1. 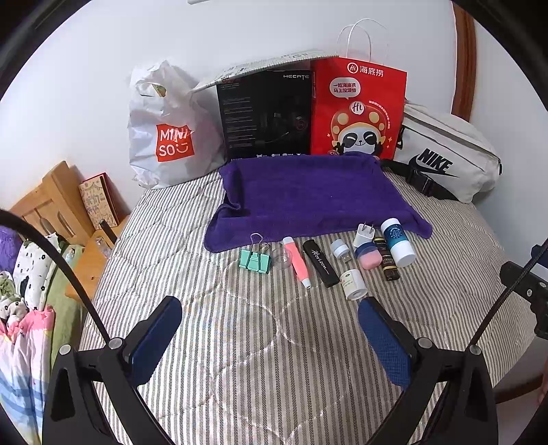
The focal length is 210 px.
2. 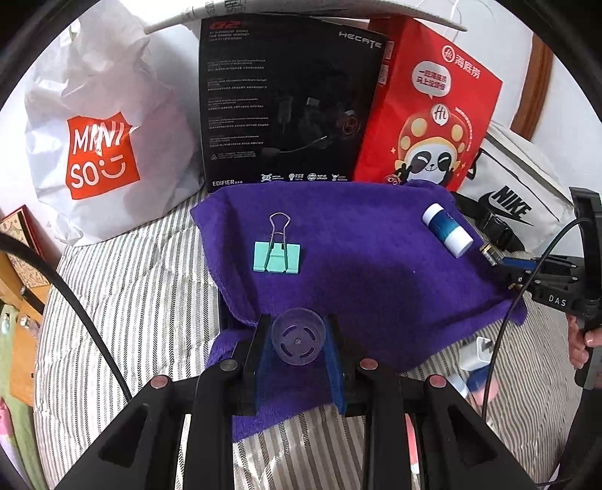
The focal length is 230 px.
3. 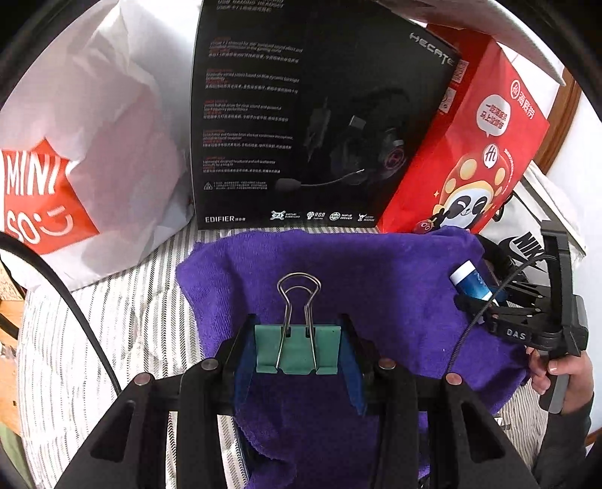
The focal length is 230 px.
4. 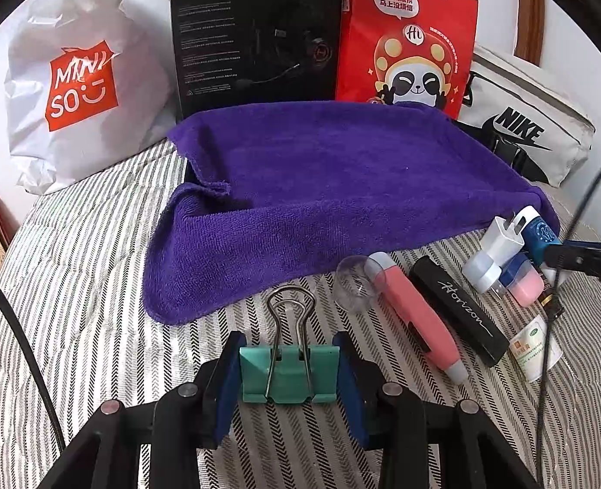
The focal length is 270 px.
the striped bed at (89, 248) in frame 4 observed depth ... 16.2 cm
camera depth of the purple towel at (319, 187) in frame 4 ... 20.8 cm
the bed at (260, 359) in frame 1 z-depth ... 20.8 cm
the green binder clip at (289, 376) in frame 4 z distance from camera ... 9.5 cm
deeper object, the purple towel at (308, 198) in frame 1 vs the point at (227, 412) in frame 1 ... the purple towel at (308, 198) in frame 1
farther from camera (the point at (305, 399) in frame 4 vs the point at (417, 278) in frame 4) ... the point at (417, 278) in frame 4
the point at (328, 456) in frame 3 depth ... 11.7 cm
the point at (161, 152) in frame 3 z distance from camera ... 13.0 cm
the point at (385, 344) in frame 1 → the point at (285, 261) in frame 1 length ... 23.1 cm
